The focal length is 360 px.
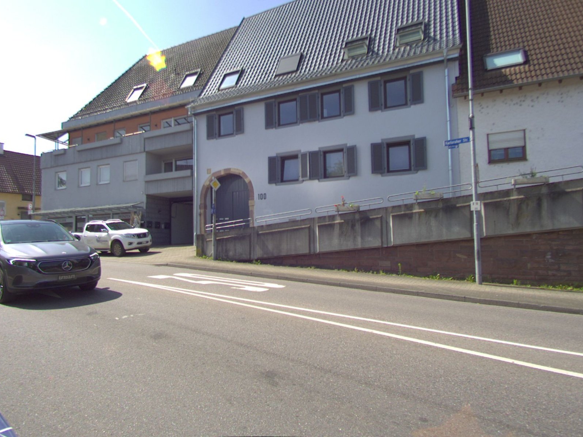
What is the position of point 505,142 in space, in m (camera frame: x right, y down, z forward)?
(8.10, -2.80, 14.54)

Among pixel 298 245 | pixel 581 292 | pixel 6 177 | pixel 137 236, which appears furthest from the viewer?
pixel 6 177

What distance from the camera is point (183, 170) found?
993 inches

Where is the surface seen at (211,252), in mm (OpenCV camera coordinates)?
(-3281, 1348, 14760)

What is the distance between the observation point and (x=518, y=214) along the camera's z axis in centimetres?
1035

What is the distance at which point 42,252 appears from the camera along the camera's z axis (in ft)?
23.5

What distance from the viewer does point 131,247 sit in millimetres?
17112

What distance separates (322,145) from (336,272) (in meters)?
7.17

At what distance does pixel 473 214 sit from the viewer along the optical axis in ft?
35.4

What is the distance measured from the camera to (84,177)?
79.5ft

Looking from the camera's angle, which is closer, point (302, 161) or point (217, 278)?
point (217, 278)

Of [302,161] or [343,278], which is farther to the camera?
[302,161]

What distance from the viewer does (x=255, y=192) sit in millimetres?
18535

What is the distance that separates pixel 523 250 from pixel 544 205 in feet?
4.13

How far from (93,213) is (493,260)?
22.6 m

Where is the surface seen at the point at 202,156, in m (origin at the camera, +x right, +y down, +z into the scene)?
(-5.02, -3.38, 20.06)

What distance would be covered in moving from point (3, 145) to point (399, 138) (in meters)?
40.0

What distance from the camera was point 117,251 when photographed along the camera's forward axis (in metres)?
17.2

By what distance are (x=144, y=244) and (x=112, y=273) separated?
632 centimetres

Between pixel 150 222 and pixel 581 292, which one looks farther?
pixel 150 222

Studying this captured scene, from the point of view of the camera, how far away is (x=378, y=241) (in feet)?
39.1

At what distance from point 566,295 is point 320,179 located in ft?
33.6

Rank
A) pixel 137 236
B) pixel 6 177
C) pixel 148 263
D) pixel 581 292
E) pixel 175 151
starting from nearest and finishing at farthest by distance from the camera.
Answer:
pixel 581 292, pixel 148 263, pixel 137 236, pixel 175 151, pixel 6 177
